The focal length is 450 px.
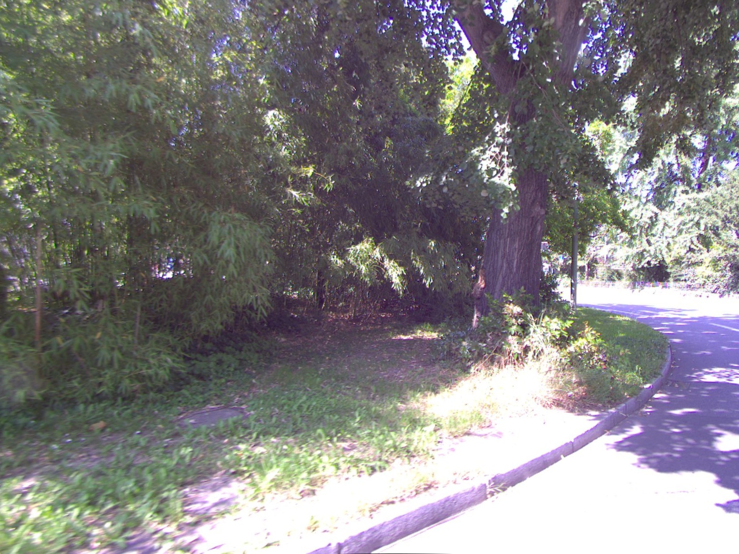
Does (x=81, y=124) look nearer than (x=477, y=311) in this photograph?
Yes

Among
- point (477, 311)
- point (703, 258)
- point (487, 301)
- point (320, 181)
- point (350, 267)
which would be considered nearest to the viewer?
point (487, 301)

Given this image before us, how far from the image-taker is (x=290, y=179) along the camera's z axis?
908cm

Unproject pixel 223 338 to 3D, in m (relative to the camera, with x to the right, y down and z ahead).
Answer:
(-1.91, 0.77, 6.11)

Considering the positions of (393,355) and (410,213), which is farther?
(410,213)

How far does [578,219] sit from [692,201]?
2422 cm

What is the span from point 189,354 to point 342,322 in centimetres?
467

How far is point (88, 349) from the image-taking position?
4196mm

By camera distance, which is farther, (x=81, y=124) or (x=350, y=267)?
(x=350, y=267)

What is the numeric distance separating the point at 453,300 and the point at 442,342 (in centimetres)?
715

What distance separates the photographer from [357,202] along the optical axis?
9.71 m

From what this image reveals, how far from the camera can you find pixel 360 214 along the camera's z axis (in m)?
9.92

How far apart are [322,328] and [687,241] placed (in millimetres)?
34754

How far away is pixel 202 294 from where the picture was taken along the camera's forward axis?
16.7 ft

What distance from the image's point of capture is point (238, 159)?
6650mm

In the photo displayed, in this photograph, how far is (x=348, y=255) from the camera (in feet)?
27.5

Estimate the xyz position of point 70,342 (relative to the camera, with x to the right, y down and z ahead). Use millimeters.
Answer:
(-2473, 522, 3932)

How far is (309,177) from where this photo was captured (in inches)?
338

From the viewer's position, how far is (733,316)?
1592cm

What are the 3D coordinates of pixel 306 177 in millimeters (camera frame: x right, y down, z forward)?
(-1167, -1788, 8579)

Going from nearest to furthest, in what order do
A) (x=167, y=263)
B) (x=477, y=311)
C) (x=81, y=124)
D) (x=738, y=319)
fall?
(x=81, y=124), (x=167, y=263), (x=477, y=311), (x=738, y=319)

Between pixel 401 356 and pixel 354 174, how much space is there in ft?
17.2

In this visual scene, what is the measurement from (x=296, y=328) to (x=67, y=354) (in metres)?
4.41
